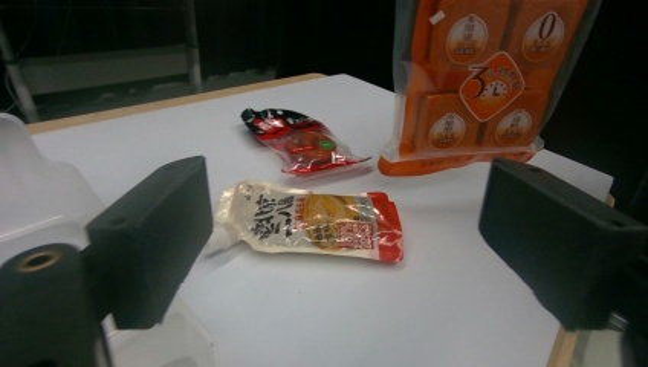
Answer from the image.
> what depth is the spot at <277, 311> at
Use cm. Format: JSON
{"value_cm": 23.1}
> depth from camera for the flat spouted pouch at <309, 222>
Use cm. Format: JSON
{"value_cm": 28.5}
> is the small red sachet at <301, 141> nearer to camera compared to the spot at <557, 349>
Format: JSON
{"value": false}
